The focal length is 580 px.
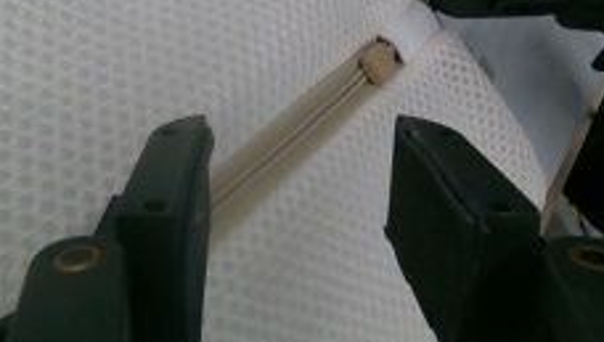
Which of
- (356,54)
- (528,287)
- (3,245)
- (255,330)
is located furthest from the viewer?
(356,54)

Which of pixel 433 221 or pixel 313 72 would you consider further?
pixel 313 72

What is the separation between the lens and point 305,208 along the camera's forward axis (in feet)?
0.520

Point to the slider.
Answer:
[377, 57]

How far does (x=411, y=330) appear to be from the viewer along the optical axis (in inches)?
6.91

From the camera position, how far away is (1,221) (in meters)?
0.097

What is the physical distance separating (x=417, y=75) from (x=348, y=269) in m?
0.072

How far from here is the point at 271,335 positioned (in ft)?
0.474

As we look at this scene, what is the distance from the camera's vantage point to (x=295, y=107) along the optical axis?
0.163 metres

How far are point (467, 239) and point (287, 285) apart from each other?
8.4 centimetres

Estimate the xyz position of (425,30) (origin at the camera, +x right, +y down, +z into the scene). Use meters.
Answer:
(0.043, -0.050, 0.206)

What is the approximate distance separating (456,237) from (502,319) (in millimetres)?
11

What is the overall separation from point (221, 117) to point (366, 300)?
0.218 feet

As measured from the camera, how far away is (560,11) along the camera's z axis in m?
0.199

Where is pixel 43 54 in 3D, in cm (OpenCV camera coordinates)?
(-5.8, -2.6, 12.3)

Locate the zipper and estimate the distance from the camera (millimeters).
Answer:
(279, 139), 157 millimeters

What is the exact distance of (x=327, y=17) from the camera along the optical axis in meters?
0.179

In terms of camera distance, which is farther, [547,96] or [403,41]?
[547,96]

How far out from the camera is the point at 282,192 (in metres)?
0.154
